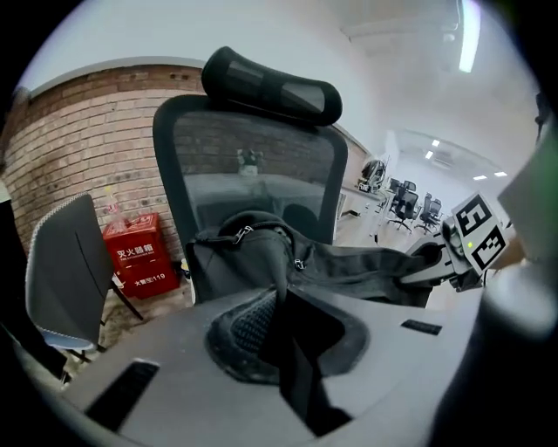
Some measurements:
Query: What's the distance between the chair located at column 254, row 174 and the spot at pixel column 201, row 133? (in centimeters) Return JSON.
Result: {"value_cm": 13.5}
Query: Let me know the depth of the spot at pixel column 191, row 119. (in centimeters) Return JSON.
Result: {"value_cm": 18.3}
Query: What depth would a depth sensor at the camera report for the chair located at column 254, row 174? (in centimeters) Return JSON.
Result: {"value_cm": 27.5}
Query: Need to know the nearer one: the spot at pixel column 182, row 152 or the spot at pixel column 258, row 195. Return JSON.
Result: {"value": "spot at pixel column 182, row 152"}
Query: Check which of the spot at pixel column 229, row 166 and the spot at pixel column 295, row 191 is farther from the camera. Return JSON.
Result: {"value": "spot at pixel column 295, row 191"}
